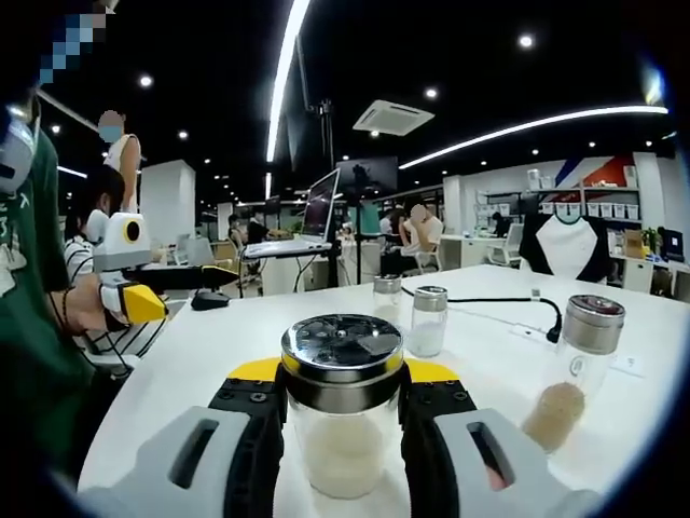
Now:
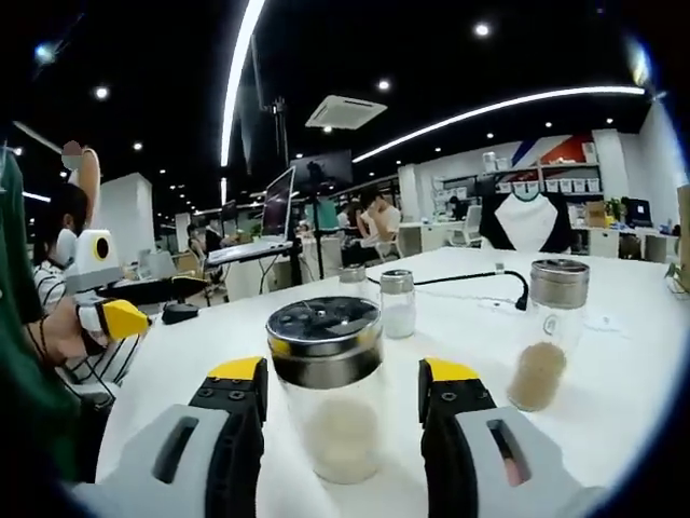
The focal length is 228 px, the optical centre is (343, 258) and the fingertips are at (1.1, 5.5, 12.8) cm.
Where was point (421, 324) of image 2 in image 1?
[449, 343]
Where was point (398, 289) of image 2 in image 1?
[431, 307]
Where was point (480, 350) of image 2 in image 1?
[503, 377]
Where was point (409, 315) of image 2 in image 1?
[438, 333]
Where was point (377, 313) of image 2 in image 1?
[401, 339]
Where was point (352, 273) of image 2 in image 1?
[387, 284]
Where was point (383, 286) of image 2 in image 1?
[416, 301]
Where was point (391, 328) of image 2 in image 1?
[419, 346]
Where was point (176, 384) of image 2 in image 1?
[196, 371]
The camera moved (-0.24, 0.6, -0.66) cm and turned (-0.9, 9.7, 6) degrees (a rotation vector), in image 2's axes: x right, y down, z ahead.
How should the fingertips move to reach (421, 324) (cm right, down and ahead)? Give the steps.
Match in image 1: (449, 343)
Lens distortion: too large to triangulate
Estimated depth ≈ 32.3 cm
Right of the camera ≈ 11.8 cm
Down from the camera ≈ 10.1 cm
From the fingertips = (right, down, depth) - fingertips = (11.8, 10.1, 32.3) - (1.1, 5.5, 12.8) = (10.7, 4.6, 19.5) cm
Between the fingers? no
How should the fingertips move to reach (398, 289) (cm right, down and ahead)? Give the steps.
Match in image 1: (431, 307)
Lens distortion: small
With the camera's turn undone = (431, 307) rotated by (0.9, -9.7, -6) degrees = (393, 294)
Parallax in x = 393 - 398 = -5 px, too small to triangulate
Estimated depth ≈ 27.9 cm
Right of the camera ≈ 6.9 cm
Down from the camera ≈ 4.0 cm
From the fingertips = (right, down, depth) - fingertips = (6.9, 4.0, 27.9) - (1.1, 5.5, 12.8) = (5.8, -1.5, 15.1) cm
Between the fingers? no
